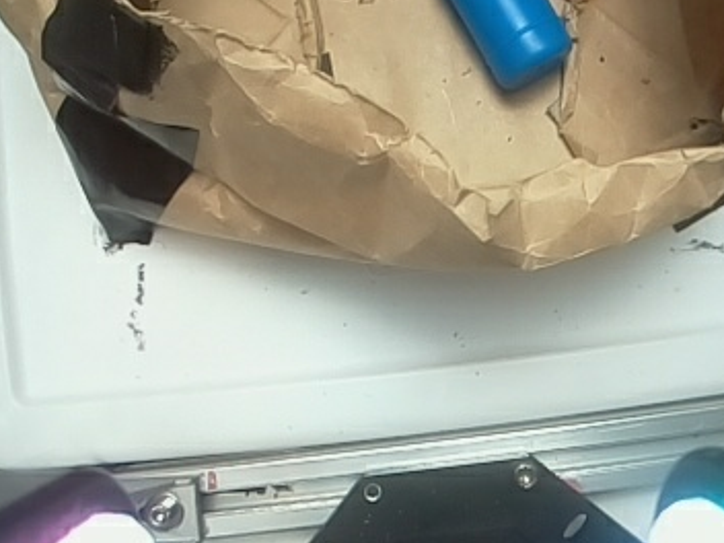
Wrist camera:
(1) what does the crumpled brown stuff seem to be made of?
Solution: it seems to be made of brown paper.
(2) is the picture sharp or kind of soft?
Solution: a bit soft and grainy
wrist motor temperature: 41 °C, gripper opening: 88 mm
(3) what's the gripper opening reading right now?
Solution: 88 mm
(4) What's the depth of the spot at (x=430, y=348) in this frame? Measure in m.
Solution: 0.28
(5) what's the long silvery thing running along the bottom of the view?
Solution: it looks like a metal rail with screws and brackets on it.
